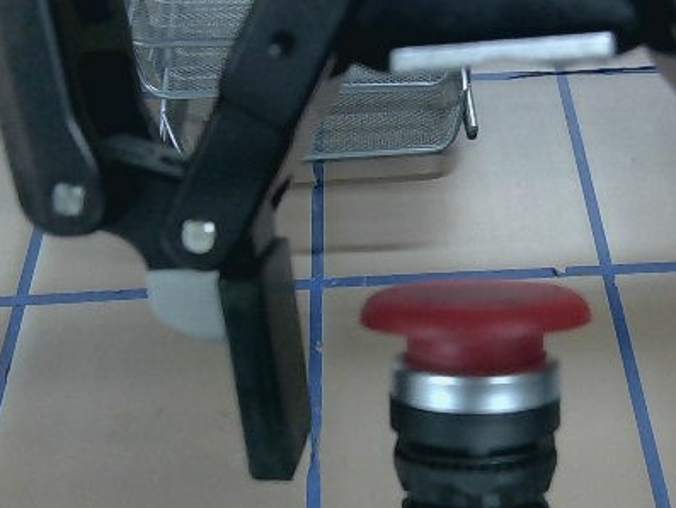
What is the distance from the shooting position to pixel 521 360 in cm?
12.5

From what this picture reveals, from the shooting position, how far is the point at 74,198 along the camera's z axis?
127mm

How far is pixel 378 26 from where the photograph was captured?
0.111 m

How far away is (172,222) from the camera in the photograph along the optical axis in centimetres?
12.6

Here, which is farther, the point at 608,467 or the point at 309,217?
the point at 309,217

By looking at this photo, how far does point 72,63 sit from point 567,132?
66.5 cm

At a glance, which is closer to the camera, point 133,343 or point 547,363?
point 547,363

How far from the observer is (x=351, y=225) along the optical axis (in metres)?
0.685

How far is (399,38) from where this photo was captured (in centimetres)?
11.1

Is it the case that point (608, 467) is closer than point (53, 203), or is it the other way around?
point (53, 203)

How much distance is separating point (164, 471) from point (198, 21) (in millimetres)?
473

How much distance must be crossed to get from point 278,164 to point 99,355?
543mm

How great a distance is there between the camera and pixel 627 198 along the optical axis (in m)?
0.678

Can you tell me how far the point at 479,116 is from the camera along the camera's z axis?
0.751 metres

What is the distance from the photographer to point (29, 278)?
67.8cm

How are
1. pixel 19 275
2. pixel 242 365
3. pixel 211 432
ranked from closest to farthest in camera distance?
pixel 242 365
pixel 211 432
pixel 19 275

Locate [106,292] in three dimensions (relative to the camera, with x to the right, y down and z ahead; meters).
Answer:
(-0.188, 0.032, 0.663)

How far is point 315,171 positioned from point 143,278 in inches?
7.01

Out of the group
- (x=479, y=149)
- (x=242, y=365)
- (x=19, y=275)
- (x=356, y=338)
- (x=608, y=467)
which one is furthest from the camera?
(x=479, y=149)

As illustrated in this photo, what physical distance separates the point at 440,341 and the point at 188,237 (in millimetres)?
42

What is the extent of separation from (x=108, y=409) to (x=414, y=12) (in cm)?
53.9

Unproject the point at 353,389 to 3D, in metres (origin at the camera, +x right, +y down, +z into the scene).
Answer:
(0.011, 0.102, 0.589)

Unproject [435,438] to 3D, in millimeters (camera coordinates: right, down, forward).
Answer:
(16, 30, 126)
